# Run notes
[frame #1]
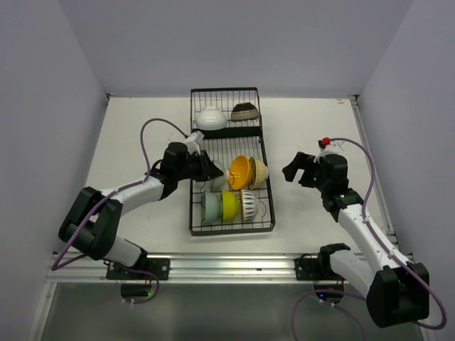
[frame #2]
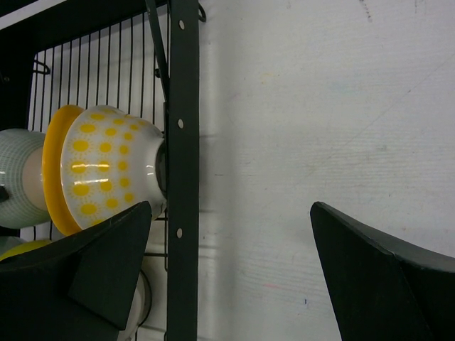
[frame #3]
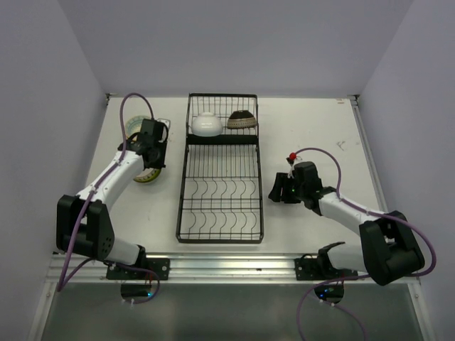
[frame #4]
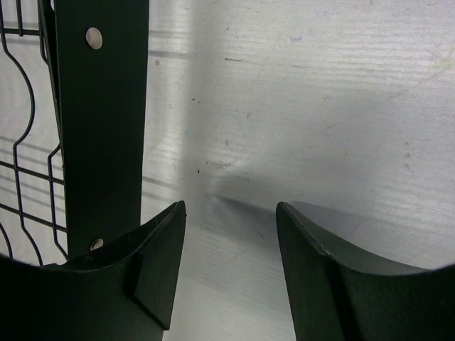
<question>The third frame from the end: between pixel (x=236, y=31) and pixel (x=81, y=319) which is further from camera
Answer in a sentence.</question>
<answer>Pixel (x=236, y=31) is the more distant one.</answer>
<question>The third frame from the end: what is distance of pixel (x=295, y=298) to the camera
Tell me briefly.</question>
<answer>24.6 cm or so.</answer>
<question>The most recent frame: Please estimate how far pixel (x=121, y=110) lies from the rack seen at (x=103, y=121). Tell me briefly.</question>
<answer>approx 1.2 cm</answer>
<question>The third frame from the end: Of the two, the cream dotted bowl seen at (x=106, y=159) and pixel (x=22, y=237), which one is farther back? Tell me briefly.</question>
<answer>Looks like pixel (x=22, y=237).</answer>
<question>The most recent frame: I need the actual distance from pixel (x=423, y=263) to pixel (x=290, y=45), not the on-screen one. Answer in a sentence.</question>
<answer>I get 12.0 cm.</answer>
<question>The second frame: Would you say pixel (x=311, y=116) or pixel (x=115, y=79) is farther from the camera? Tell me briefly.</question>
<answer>Farther: pixel (x=115, y=79)</answer>
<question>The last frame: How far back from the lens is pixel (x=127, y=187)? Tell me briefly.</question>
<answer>Roughly 14.9 cm from the viewpoint.</answer>
